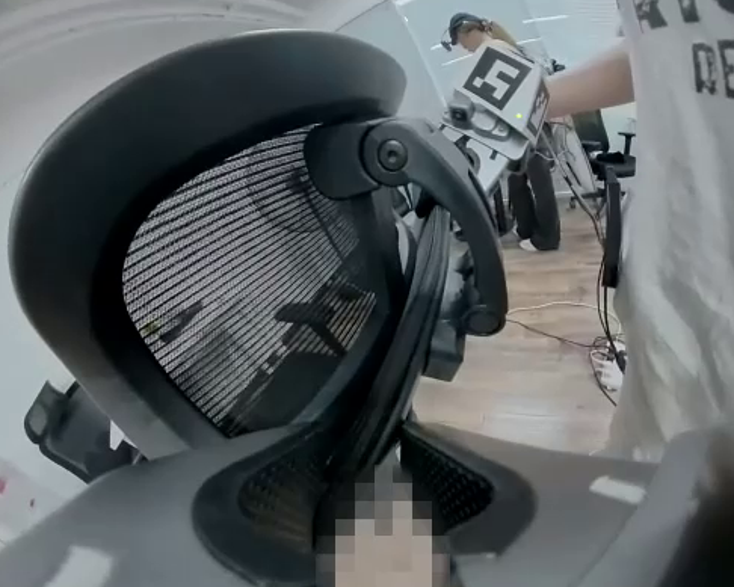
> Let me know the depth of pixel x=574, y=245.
137.3 cm
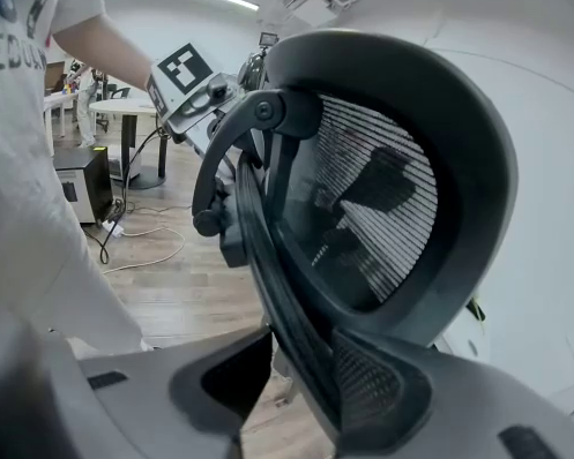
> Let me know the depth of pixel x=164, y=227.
125.9 cm
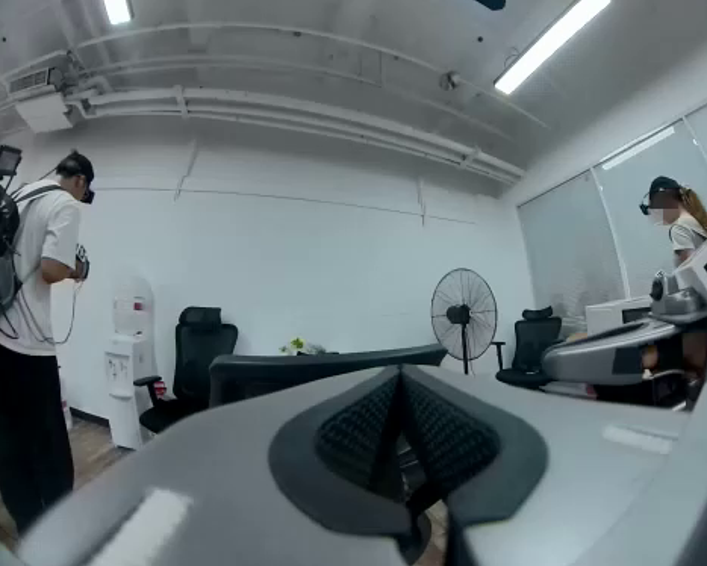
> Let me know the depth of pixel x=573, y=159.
170.3 cm
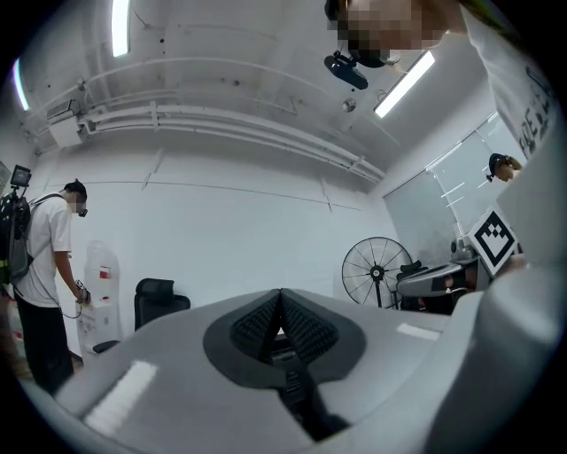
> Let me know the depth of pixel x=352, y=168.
218.4 cm
